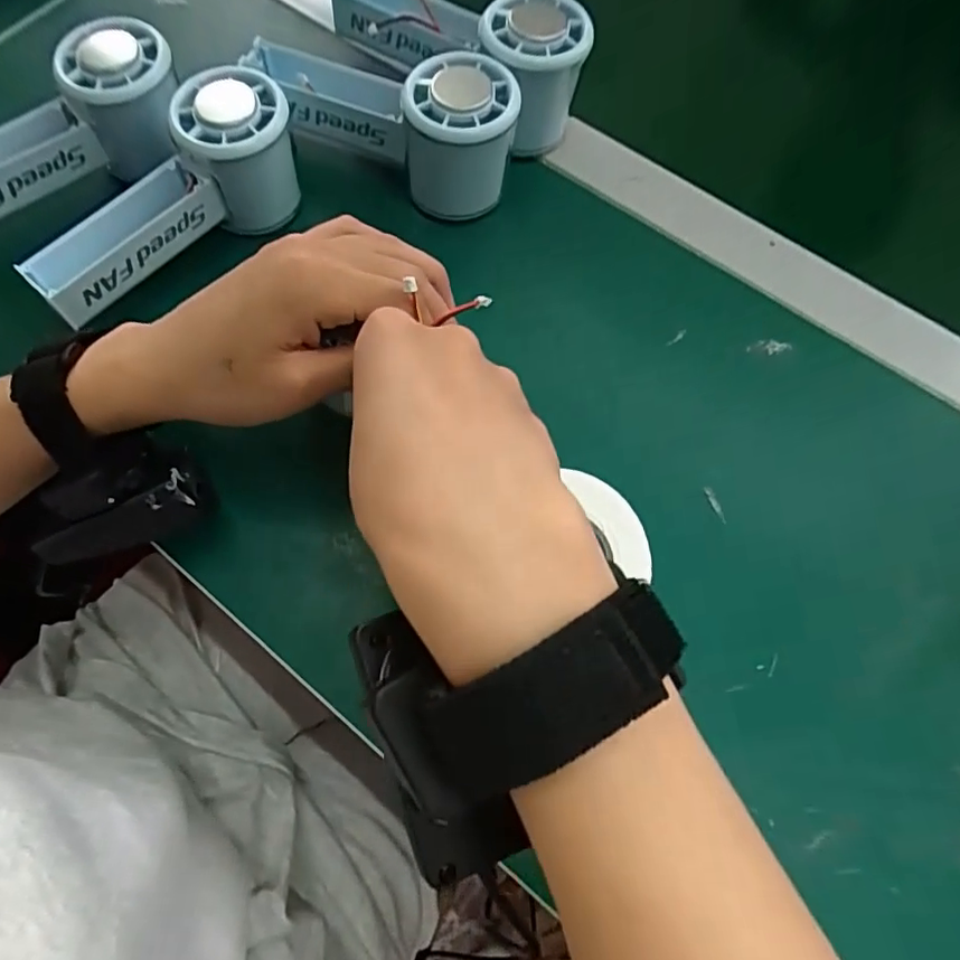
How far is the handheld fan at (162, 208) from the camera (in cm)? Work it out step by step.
Opposite edges: (284, 96), (73, 329)
Physical size ≈ 15.6 cm
Size in pixels = √((284 − 73)² + (329 − 96)²) = 314 px
Focal length ≈ 630 px
Distance = focal length × physical size ÷ size in pixels = 630 × 15.6 ÷ 314 = 31.3 cm
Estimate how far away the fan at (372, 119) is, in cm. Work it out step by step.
Opposite edges: (239, 62), (515, 78)
Physical size ≈ 15.0 cm
Size in pixels = √((515 − 239)² + (78 − 62)²) = 276 px
Distance = focal length × physical size ÷ size in pixels = 630 × 15.0 ÷ 276 = 34.2 cm
